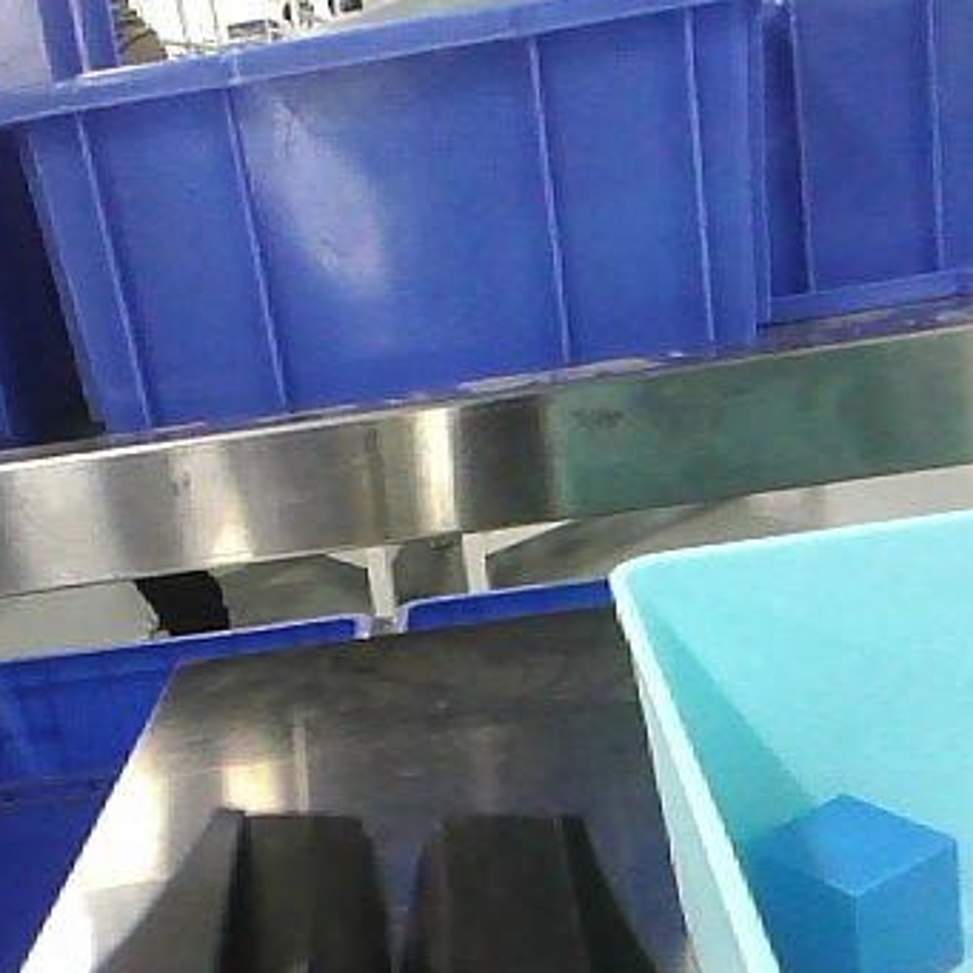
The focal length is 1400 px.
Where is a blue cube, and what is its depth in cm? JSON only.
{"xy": [857, 885], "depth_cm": 32.5}
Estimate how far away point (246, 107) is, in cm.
63.2
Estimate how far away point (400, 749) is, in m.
0.53
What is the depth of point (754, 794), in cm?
38.1
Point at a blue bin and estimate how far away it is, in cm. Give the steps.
Pixel: (426, 204)
Opposite edges: (51, 262), (756, 151)
Apparent size = sqrt((756 - 51)^2 + (262 - 151)^2) = 714 px
True size: about 32.6 cm
Distance = focal length * true size / apparent size = 1400 * 32.6 / 714 = 63.9 cm
